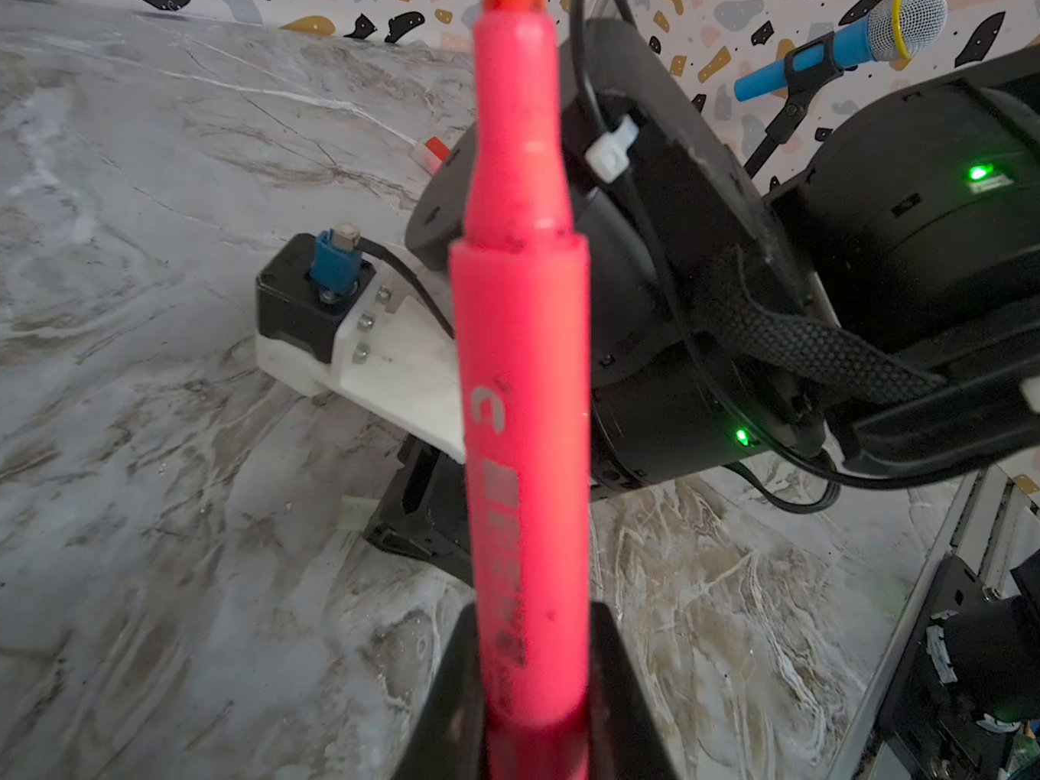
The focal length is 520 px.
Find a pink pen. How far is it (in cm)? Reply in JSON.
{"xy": [530, 622], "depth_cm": 6.0}
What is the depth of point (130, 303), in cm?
28.4
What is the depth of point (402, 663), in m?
0.24
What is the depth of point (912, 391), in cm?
11.2
